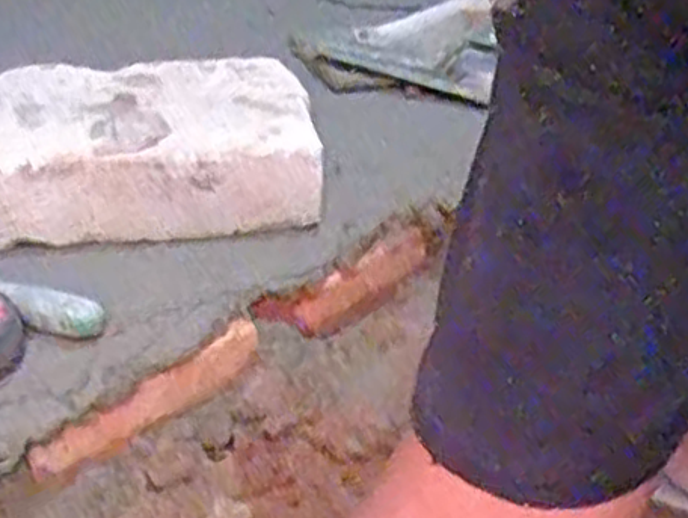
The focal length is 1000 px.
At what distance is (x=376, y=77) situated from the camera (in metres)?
1.089

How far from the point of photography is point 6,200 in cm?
74.0

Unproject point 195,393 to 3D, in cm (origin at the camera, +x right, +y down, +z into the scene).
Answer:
(-10.5, 9.5, 70.7)

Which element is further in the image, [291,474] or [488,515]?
[291,474]

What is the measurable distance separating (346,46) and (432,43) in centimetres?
9.7

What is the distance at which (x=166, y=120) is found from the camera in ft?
2.658

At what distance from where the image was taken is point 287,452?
0.717m

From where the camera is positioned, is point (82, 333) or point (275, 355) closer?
point (82, 333)

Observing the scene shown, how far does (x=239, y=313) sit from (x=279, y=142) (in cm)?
14.6

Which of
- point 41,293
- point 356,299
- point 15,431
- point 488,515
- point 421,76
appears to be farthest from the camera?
point 421,76

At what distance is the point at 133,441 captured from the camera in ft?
2.208

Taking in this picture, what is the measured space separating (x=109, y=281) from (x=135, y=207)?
6.1cm

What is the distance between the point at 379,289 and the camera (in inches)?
32.53

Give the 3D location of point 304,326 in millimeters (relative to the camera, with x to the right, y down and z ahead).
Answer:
(-31, 52, 769)

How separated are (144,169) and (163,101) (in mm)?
94

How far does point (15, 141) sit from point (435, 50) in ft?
1.631

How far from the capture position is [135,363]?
0.681 meters

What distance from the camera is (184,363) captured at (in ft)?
2.283

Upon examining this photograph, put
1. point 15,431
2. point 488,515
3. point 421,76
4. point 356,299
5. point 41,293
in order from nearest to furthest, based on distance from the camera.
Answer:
point 488,515
point 15,431
point 41,293
point 356,299
point 421,76

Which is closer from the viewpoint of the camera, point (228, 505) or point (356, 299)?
point (228, 505)

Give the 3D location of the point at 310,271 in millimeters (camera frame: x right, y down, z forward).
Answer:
(-27, 10, 790)

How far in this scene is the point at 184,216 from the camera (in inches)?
30.70

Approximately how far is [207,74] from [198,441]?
1.132 ft
